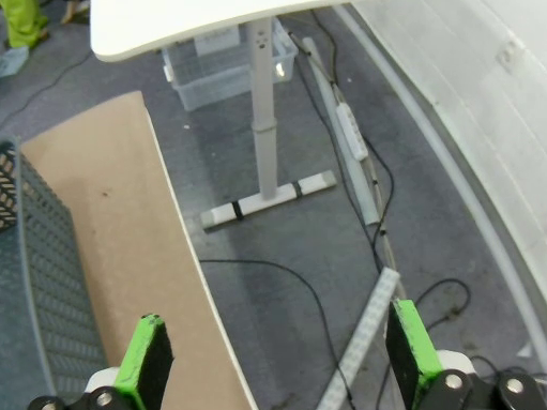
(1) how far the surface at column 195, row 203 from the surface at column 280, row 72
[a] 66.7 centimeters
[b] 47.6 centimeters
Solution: [a] 66.7 centimeters
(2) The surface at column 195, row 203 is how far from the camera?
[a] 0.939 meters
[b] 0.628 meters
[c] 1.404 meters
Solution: [c] 1.404 meters
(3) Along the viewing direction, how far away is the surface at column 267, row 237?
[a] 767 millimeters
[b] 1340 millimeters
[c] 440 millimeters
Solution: [b] 1340 millimeters
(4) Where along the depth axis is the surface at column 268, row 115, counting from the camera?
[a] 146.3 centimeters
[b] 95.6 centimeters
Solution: [b] 95.6 centimeters
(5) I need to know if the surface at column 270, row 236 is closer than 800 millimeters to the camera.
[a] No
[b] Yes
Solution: [a] No
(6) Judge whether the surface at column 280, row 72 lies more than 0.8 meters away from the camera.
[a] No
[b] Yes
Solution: [b] Yes
